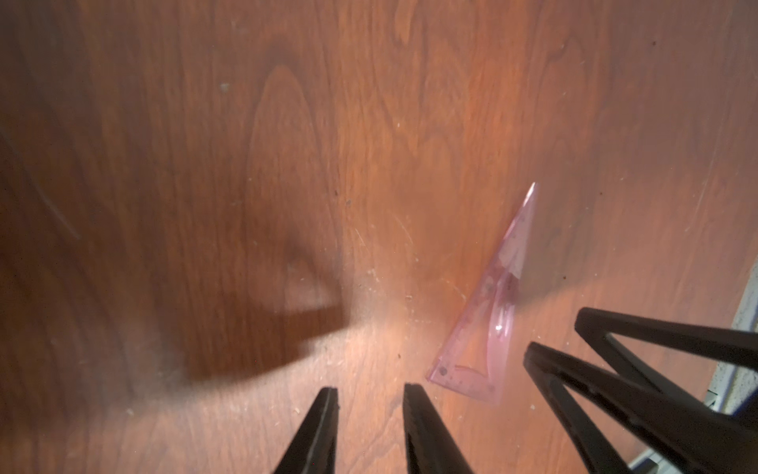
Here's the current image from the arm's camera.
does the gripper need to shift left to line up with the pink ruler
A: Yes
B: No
B: No
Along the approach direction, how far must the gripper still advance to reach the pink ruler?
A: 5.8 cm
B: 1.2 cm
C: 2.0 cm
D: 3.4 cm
A: 5.8 cm
